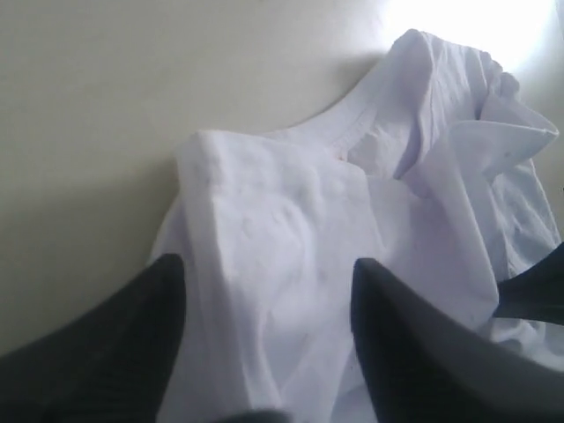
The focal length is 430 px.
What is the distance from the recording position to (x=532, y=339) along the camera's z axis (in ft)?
1.309

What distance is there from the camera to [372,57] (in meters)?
0.271

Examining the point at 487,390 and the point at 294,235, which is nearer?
the point at 487,390

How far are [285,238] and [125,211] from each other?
56 mm

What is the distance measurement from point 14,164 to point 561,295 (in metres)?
0.326

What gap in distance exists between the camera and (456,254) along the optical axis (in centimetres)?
23.9

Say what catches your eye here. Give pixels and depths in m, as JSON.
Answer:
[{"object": "rumpled white T-shirt", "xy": [415, 212], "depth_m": 0.252}]

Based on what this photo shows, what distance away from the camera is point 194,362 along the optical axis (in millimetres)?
130

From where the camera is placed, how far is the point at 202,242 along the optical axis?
5.11 inches

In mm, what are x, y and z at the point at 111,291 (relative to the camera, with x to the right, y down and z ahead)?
(-55, 32, 142)

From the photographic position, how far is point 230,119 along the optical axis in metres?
0.188

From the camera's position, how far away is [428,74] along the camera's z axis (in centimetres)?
25.2

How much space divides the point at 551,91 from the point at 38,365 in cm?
65.4

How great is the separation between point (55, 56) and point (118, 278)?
0.245 feet

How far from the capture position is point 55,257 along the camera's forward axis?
0.133 metres

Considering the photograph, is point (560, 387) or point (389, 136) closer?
point (560, 387)

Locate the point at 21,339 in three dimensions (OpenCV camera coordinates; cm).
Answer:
(-7.3, 4.2, 12.3)

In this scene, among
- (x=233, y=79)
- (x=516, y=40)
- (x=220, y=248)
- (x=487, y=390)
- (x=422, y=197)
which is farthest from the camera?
(x=516, y=40)
